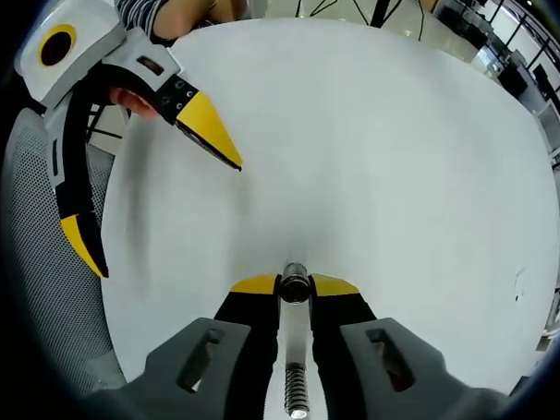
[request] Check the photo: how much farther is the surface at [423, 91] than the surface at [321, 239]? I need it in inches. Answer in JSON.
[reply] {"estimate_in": 1.3}
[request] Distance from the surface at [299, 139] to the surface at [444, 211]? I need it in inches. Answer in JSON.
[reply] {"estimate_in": 6.6}
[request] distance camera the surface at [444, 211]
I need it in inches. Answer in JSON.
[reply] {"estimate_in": 6.0}
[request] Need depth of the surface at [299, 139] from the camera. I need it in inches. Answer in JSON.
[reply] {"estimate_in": 6.7}
